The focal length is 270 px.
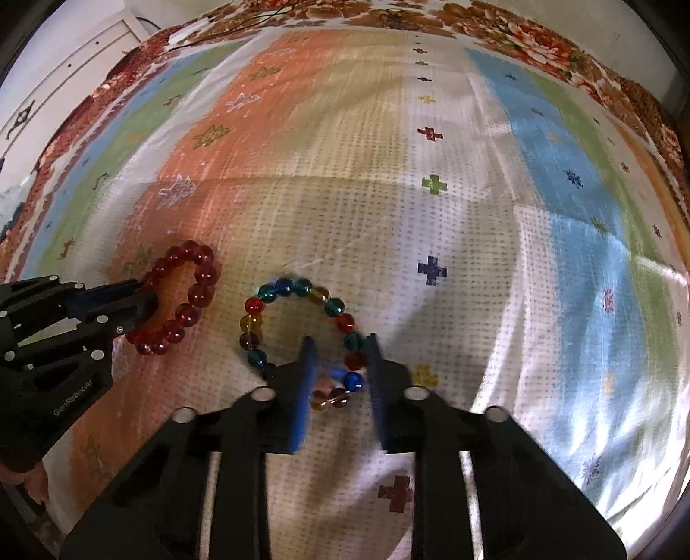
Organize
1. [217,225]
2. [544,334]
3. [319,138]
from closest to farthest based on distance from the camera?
[544,334] → [217,225] → [319,138]

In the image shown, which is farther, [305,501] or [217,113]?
[217,113]

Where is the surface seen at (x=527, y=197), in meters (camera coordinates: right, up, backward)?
(0.129, 0.060, -0.147)

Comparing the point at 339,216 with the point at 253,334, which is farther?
the point at 339,216

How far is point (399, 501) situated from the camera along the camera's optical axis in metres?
0.090

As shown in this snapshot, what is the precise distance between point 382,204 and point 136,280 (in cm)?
16.9

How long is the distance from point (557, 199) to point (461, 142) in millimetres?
89

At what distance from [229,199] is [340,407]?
14.4 cm

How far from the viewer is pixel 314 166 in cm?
16.4

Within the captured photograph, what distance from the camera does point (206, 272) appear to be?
0.134m

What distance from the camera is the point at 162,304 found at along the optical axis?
0.135 meters

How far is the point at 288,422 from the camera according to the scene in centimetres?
6.8

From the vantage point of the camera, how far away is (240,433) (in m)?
0.058

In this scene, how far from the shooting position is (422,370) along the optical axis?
11.3 centimetres

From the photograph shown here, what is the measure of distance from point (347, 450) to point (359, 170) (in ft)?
0.521

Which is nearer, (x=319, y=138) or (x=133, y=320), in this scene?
(x=133, y=320)

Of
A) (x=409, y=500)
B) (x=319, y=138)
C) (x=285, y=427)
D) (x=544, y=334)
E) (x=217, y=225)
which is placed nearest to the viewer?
(x=285, y=427)

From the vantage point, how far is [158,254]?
0.487ft

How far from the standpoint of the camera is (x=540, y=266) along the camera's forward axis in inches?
5.01

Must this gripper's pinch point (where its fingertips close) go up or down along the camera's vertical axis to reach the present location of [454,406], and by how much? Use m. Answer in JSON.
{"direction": "down", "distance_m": 0.021}

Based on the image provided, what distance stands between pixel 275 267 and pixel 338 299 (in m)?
0.039

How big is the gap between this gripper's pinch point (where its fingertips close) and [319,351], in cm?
1.6

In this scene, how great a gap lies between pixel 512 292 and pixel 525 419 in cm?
6.9

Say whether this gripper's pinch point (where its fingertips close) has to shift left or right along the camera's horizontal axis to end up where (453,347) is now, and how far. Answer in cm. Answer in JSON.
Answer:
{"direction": "right", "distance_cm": 5.1}

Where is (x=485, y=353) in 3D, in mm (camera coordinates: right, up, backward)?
(69, -35, -113)

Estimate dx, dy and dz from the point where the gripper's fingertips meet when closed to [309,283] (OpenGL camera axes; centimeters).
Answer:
(-1.8, 3.6, 0.0)

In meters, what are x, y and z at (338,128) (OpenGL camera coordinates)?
(-0.004, 0.118, -0.180)
